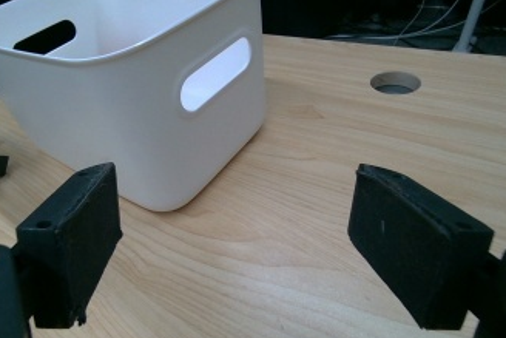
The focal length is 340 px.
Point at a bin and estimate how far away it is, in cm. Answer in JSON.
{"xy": [121, 68], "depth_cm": 19.0}
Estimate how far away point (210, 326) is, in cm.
21.6
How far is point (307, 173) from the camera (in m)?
0.297
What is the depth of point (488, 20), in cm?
165.9
